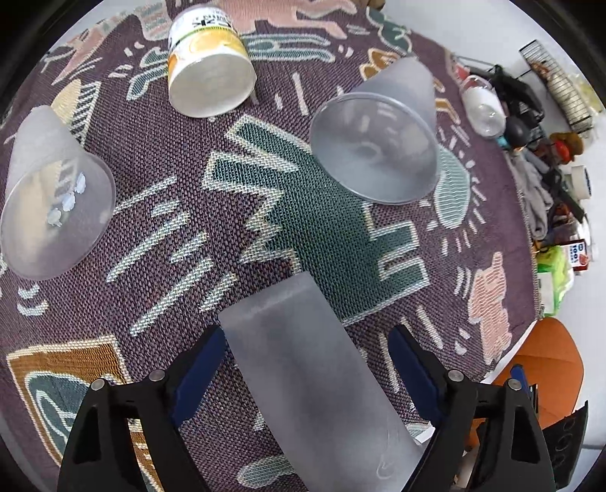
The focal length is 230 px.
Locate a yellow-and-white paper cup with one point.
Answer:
(208, 64)

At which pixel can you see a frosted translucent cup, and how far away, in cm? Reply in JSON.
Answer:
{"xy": [303, 363], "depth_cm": 12.2}

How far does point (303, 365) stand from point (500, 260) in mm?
292

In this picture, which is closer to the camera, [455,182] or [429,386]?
[429,386]

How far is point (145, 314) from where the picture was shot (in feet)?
0.398

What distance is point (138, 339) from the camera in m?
0.117

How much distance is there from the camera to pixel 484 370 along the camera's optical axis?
206mm

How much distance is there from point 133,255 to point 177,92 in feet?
0.371

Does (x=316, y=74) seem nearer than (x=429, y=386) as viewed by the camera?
No

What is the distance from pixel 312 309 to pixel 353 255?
2.19 inches

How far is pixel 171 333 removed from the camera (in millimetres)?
126

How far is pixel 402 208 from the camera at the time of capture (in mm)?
186

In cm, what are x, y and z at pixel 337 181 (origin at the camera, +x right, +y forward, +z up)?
(2.4, 16.9, 6.2)

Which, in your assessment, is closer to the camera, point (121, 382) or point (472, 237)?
point (121, 382)

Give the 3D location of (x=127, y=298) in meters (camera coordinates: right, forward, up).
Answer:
(-0.116, 0.118, -0.023)

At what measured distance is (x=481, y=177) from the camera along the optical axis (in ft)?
0.787

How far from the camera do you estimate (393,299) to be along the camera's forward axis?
172mm

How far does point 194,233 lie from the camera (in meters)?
0.137

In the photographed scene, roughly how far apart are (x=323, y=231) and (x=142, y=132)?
167mm
